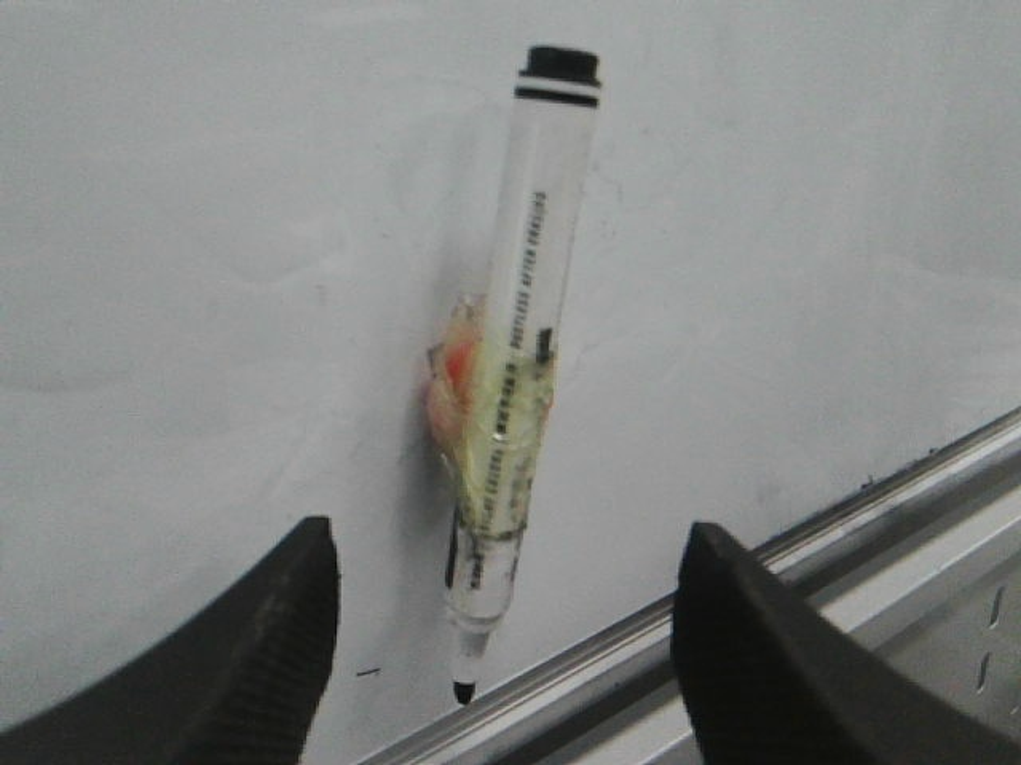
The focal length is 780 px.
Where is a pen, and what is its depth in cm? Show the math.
Pixel: (559, 86)
Opposite edges: (473, 369), (553, 383)
Apparent size = sqrt((553 - 473)^2 + (383 - 369)^2) = 81 px
Physical size ≈ 1.5 cm
Distance from the camera = focal length * physical size / apparent size = 780 * 1.5 / 81 = 14.4 cm
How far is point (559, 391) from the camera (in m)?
0.184
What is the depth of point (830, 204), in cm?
21.2
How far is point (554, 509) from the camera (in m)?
0.194
